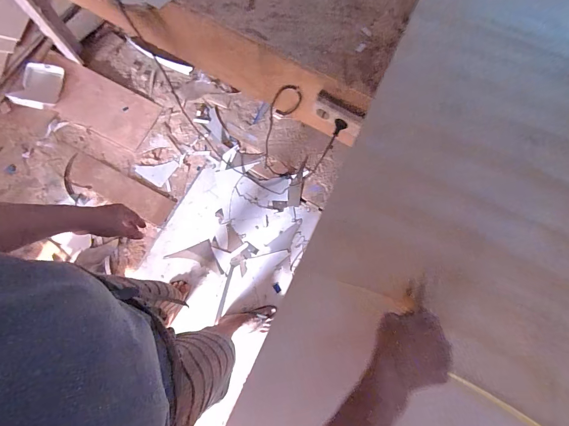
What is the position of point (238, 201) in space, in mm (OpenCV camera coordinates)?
(-216, -53, 1415)

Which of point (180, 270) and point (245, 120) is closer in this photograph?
point (180, 270)

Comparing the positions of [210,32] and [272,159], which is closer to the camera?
[210,32]

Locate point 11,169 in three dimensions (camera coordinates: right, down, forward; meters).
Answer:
(-1.258, -0.202, 1.400)

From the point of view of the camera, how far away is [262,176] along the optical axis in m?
1.44

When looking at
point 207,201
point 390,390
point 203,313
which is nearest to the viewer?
point 390,390

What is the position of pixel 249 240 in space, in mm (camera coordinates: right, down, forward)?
(-160, 125, 1380)

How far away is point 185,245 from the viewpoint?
53.73 inches

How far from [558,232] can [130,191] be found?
1.49m

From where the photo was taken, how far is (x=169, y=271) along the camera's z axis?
1.33 metres

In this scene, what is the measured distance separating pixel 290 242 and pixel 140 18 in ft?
3.16

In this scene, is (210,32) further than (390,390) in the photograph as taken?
Yes

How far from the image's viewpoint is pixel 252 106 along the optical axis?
148.4cm

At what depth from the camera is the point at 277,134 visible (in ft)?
4.80

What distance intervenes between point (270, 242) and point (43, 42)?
1360 mm

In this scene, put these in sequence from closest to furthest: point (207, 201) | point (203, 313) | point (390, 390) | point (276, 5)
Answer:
point (390, 390), point (276, 5), point (203, 313), point (207, 201)

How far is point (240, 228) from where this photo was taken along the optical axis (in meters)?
1.39

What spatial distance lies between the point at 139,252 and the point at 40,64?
99.0cm

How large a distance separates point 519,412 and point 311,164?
1.12 meters

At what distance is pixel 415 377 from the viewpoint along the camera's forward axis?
38.0 cm

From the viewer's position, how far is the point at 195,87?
4.870 ft

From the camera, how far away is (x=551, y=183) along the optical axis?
545 mm

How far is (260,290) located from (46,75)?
4.599 feet
